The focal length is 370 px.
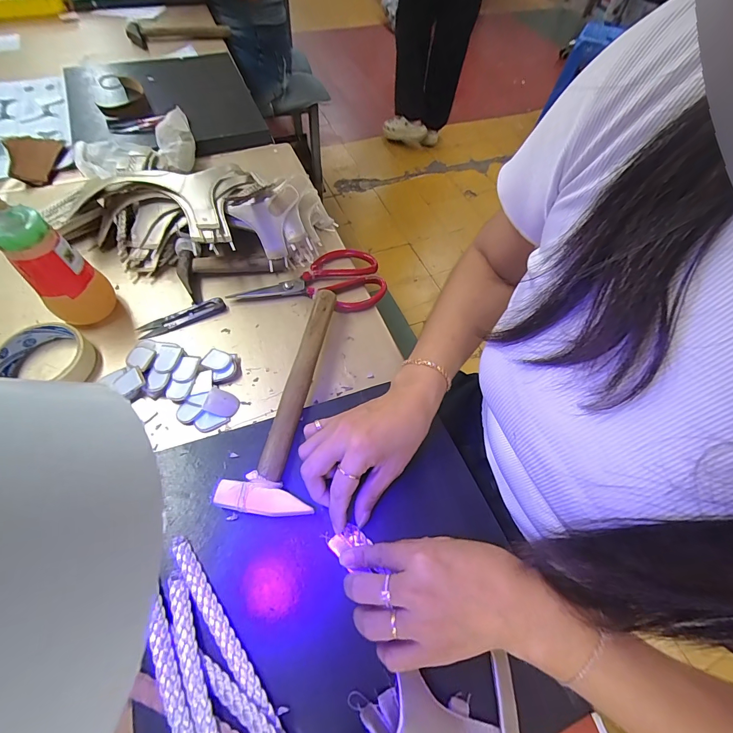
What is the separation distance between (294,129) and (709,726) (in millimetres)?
1786

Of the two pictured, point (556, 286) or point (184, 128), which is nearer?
point (556, 286)

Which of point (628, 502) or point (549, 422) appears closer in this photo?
point (628, 502)

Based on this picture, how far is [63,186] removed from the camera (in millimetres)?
548

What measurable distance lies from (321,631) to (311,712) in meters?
0.046

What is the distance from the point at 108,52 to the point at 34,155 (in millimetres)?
349

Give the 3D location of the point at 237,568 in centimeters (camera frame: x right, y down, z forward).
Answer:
(-10.5, 16.5, 30.0)

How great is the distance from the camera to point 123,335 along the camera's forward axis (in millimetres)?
431

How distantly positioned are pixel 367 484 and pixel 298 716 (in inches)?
6.38

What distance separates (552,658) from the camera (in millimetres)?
233

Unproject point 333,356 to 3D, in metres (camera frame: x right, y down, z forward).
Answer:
(-0.039, -0.012, 0.433)

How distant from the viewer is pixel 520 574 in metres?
0.251

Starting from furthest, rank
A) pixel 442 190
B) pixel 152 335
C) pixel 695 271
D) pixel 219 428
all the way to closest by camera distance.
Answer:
pixel 442 190, pixel 152 335, pixel 219 428, pixel 695 271

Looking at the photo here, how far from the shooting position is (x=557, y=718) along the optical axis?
271 millimetres

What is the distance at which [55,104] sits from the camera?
64.5 cm

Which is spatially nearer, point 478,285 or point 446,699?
point 446,699

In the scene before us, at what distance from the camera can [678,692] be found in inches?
8.73

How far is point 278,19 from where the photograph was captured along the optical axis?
39.16 inches

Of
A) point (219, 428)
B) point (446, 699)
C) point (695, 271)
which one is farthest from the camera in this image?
point (219, 428)

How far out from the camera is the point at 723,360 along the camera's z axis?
16.2 centimetres

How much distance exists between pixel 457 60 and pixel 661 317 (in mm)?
2126

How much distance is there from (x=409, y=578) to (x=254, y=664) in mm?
133

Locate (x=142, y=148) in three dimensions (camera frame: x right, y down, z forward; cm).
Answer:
(-32.0, -31.1, 52.5)
